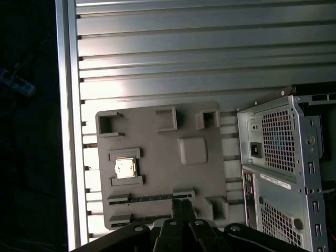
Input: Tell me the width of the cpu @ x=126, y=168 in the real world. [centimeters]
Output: 3.6 centimeters
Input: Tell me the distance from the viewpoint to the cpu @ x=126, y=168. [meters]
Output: 0.353 meters
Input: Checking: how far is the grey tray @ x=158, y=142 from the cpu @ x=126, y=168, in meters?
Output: 0.071 meters
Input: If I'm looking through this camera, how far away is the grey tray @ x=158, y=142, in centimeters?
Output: 36.8 centimeters
